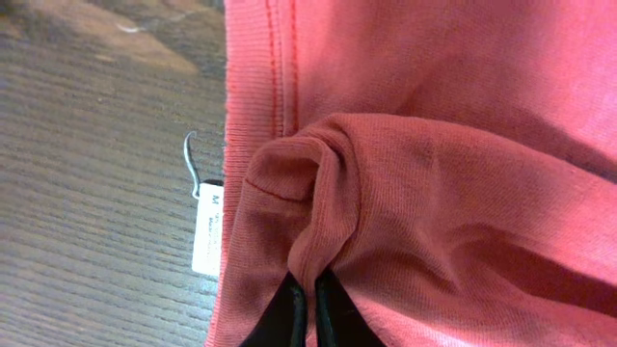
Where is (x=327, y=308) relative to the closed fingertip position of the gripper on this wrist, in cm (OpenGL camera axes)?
(0.4, 0.5, 2.8)

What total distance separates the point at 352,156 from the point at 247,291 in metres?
0.05

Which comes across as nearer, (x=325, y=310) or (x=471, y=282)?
(x=325, y=310)

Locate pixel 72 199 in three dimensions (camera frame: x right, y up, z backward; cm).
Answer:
(-8.3, -0.9, -10.8)

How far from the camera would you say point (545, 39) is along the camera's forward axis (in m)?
0.09

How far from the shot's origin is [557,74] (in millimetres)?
89

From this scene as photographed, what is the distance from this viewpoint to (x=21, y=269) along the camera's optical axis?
11.4cm

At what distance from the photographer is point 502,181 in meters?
0.09

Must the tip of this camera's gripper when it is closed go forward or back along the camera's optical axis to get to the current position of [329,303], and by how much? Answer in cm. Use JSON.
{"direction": "back", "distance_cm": 2.6}

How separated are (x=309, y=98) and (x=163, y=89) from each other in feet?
0.15

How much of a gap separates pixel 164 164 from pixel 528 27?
0.12m

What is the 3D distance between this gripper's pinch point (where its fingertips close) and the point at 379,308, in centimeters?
2.3

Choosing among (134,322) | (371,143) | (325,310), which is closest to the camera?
(325,310)

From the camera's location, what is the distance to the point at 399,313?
0.10 meters

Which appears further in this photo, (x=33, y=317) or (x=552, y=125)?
(x=33, y=317)

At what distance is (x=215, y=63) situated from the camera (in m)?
0.10

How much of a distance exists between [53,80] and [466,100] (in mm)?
130

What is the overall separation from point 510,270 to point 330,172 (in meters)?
0.06

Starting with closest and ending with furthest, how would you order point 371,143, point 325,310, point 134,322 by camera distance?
point 325,310
point 371,143
point 134,322

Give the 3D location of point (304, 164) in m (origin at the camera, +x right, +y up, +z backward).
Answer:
(-0.002, 0.003, -0.091)

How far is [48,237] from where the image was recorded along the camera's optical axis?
0.363 feet

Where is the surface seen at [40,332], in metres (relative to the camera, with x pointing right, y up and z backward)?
(-0.103, -0.060, -0.118)

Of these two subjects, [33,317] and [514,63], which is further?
[33,317]

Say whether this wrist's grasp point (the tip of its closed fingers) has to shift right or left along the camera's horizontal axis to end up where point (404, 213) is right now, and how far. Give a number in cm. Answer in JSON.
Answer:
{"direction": "right", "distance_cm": 2.8}

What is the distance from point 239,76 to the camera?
96mm

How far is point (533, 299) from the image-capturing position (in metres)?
0.10
